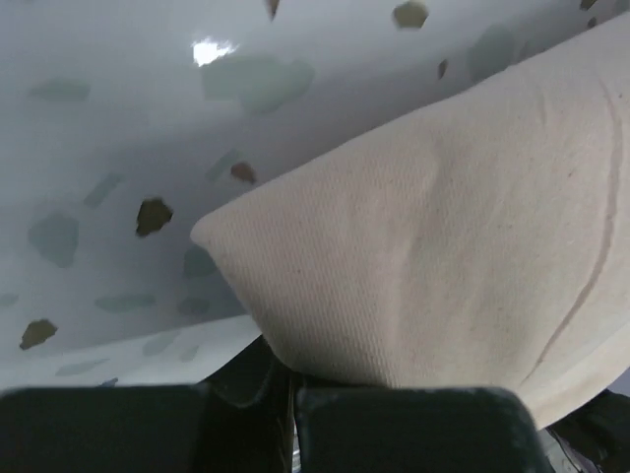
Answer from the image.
In this image, is the spot at 323,356 over 20 cm away from the camera? Return a boolean. False
Which of these is closer to the viewer: the spot at 551,26 or the spot at 451,316? The spot at 451,316
Is the distance from the camera to the spot at 516,30 greater than the distance to the spot at 284,265? Return a boolean. True
How far from the camera would you say the spot at 526,180 is (cm)? No need to be exact. Approx. 9 cm
